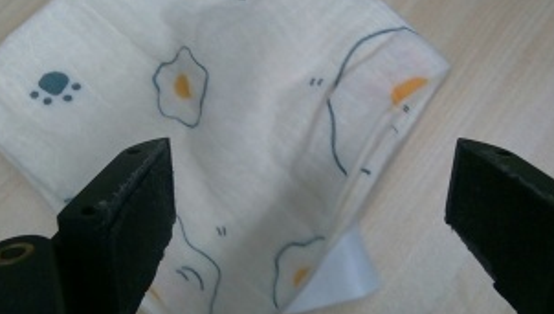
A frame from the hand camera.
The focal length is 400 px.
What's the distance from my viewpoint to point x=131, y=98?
15.5 cm

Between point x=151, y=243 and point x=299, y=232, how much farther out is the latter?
5.8 cm

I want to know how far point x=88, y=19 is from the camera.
15.8 cm

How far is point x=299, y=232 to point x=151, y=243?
6.8 cm

